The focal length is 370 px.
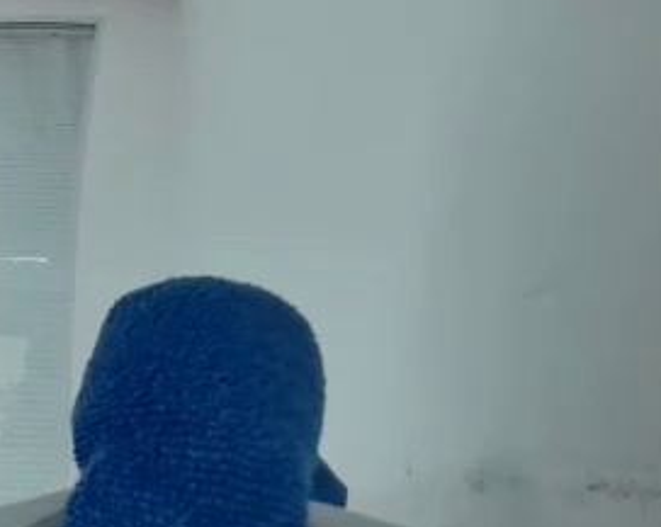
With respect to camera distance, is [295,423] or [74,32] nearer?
[295,423]

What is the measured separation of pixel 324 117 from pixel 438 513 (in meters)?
0.274

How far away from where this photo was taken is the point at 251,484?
0.061m

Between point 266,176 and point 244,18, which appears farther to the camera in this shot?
point 244,18

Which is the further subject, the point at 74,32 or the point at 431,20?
the point at 74,32

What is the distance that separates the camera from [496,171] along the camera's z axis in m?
0.169

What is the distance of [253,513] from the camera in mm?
58

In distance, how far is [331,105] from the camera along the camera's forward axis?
286 millimetres

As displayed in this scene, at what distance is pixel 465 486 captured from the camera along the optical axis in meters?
0.160

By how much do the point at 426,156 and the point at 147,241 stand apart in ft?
2.711

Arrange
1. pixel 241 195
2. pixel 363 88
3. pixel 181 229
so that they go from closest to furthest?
pixel 363 88 → pixel 241 195 → pixel 181 229

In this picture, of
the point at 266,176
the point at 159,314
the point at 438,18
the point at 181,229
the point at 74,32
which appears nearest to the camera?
the point at 159,314

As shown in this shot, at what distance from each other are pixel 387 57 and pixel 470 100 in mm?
77

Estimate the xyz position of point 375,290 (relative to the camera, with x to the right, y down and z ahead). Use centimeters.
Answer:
(2.7, 1.6, 23.4)

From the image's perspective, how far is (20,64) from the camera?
840 millimetres

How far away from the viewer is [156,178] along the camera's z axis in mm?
921

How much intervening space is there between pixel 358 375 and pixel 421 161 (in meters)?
0.132

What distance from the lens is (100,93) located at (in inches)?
36.37

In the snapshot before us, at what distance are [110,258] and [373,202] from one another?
0.793 metres

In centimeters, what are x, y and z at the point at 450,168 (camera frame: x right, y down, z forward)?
(6.0, -4.6, 19.2)

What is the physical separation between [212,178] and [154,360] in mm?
563

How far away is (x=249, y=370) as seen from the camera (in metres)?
0.073

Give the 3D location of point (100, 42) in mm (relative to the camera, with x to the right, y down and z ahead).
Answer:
(-691, -783, 982)
